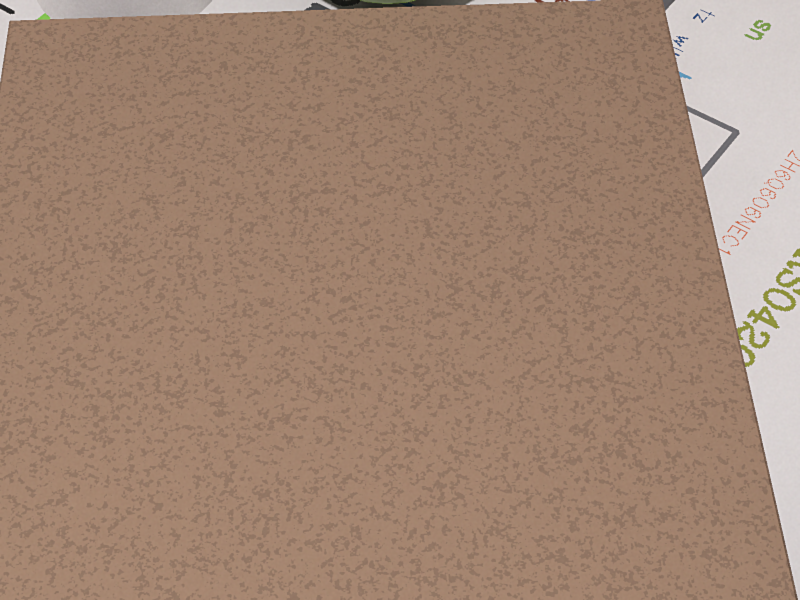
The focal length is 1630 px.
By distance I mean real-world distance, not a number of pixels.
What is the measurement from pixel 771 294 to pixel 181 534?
19.7 cm

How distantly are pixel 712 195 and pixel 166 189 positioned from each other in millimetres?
173

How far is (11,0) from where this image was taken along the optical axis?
1.897ft

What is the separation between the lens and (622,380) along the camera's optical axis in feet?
1.443

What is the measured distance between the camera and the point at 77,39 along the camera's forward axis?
0.525m

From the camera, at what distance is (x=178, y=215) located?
47.7 centimetres

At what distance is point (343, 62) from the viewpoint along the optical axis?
51.8 centimetres

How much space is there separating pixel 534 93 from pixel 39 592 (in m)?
0.218

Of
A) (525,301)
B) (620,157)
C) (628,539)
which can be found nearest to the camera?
(628,539)

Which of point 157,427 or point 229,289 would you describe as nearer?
point 157,427

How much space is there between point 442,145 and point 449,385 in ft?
0.294

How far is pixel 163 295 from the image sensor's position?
0.459 m

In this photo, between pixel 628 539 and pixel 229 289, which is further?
pixel 229 289

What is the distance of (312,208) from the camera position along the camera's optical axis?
18.86 inches

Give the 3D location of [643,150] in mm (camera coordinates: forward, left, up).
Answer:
(494, -74, 45)

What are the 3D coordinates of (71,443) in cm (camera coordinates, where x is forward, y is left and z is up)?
(42.7, 8.6, -3.8)

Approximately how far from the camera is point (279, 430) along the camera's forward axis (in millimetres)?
430

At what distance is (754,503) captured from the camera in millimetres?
416

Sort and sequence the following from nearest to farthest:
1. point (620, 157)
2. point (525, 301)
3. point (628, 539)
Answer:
point (628, 539), point (525, 301), point (620, 157)

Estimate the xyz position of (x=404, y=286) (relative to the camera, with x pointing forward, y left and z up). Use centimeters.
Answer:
(46.0, -0.1, 0.4)

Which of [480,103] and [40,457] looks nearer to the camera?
[40,457]

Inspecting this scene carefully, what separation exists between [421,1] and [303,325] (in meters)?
0.172

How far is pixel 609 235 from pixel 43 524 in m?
0.179
